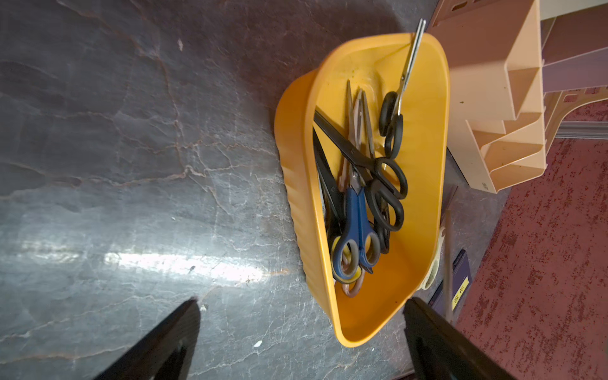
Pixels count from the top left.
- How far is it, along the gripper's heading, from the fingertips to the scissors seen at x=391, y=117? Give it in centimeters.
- around 14.6 cm
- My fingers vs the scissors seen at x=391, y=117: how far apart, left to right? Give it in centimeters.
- right 8.5 cm
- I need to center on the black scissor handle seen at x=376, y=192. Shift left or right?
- right
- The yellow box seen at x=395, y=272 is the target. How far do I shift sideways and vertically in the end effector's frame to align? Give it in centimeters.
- right 11.9 cm / down 12.2 cm
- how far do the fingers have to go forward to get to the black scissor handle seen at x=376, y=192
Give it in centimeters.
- around 12.2 cm
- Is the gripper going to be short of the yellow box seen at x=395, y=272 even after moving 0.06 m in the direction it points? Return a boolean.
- true
